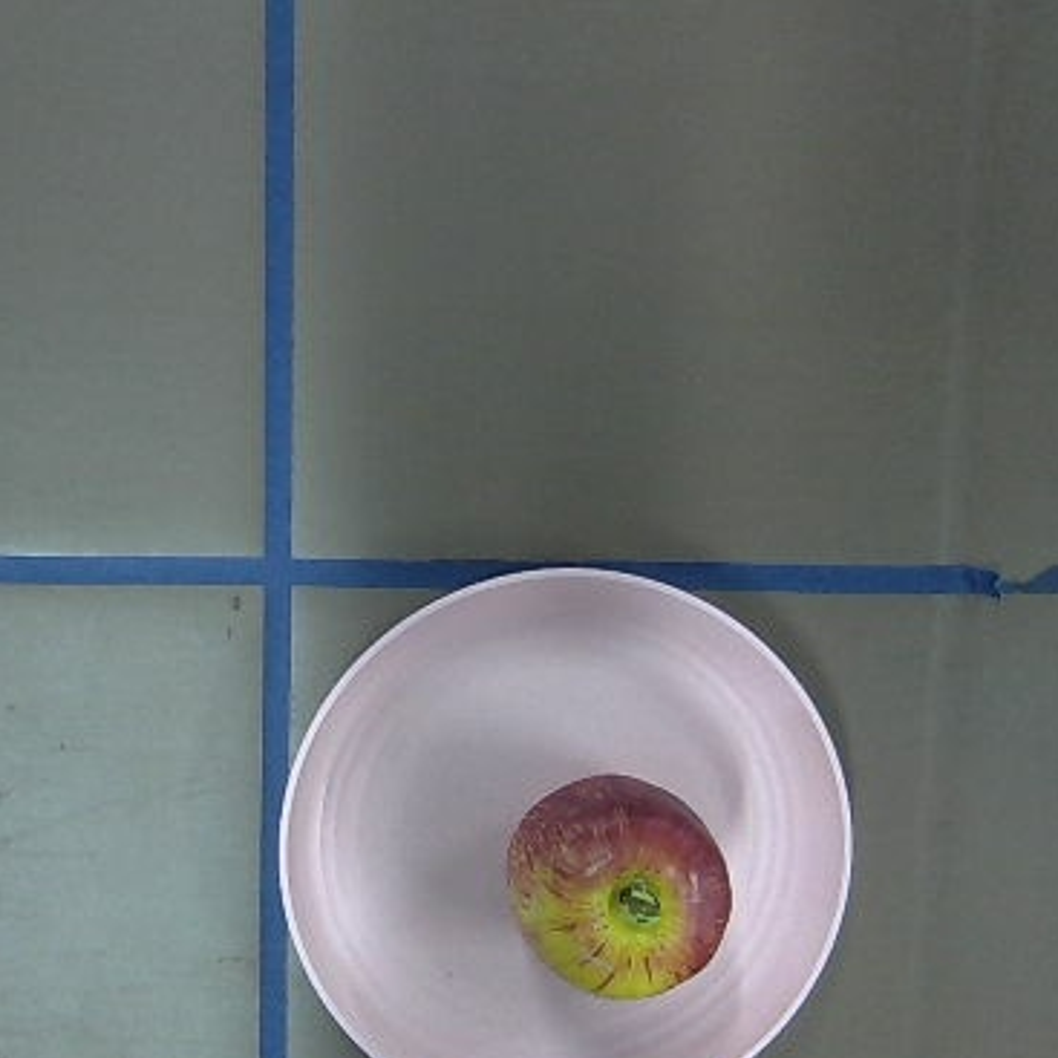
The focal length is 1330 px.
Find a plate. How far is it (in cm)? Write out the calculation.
Location: (396, 817)
Opposite edges: (281, 848), (851, 848)
Span in the image = 851 − 281 = 570 px
Physical span ≈ 19.9 cm
Distance from the camera = focal length × physical span / span in the image = 1330 × 19.9 / 570 = 46.4 cm
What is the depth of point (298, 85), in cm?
46.0
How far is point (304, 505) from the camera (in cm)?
47.7
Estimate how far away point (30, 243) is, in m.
0.467
